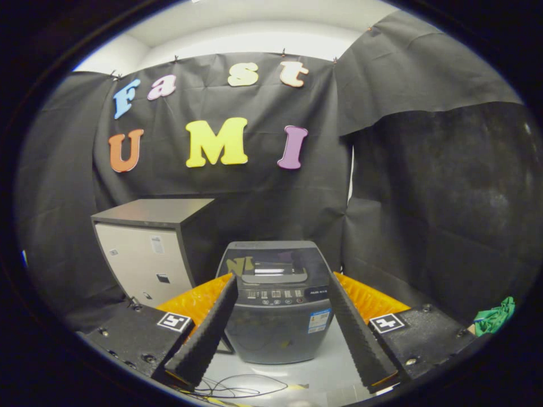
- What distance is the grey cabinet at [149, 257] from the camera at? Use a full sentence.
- From the lens, the grey cabinet at [149, 257] is about 416 millimetres away.
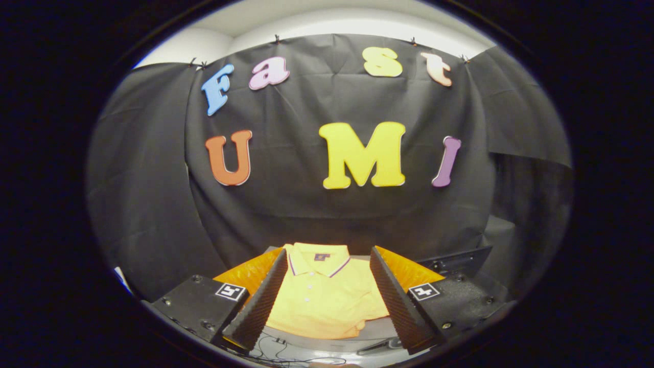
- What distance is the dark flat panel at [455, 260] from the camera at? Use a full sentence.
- From the lens, the dark flat panel at [455, 260] is about 709 millimetres away.
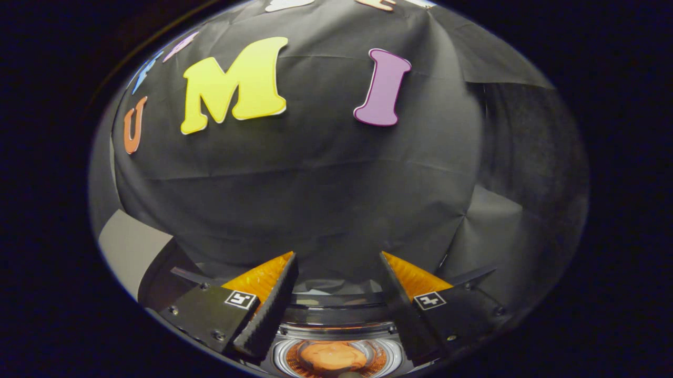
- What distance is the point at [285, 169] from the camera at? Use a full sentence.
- From the lens, the point at [285, 169] is about 461 millimetres away.
